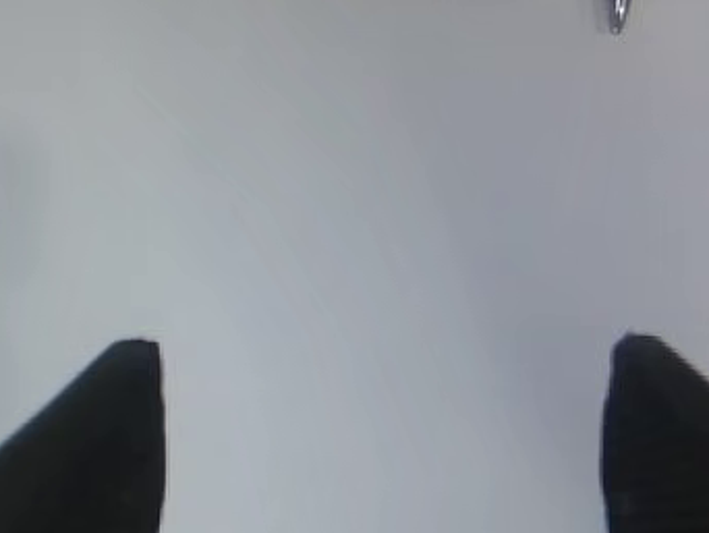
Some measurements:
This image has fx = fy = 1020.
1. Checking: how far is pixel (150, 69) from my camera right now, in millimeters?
353 millimeters
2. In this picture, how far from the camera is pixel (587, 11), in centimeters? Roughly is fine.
35 centimeters
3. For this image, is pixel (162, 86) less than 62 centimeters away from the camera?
yes
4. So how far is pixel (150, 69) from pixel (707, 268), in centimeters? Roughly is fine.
21 centimeters
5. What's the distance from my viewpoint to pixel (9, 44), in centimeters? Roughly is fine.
35 centimeters
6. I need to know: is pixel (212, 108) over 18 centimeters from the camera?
yes
